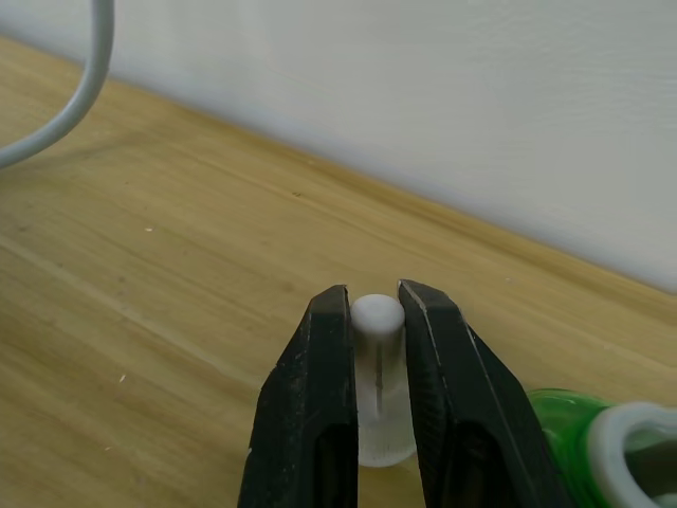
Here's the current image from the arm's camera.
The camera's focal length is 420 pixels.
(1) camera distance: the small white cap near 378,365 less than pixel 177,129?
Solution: Yep
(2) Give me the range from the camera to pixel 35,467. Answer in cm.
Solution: Around 10.2 cm
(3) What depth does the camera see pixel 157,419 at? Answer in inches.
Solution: Around 4.4 in
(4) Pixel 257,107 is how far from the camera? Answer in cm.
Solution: Around 24.8 cm
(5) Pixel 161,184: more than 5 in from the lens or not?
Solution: Yep
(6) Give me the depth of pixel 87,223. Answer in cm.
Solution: Around 15.7 cm
